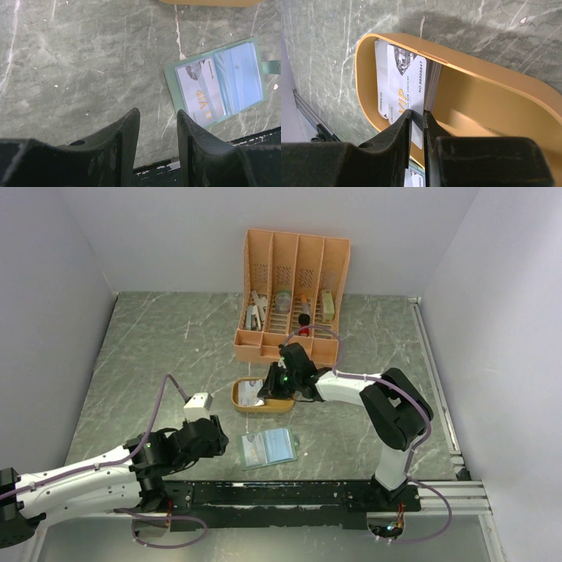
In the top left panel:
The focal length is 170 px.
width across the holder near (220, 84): 10 cm
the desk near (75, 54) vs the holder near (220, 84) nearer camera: the desk
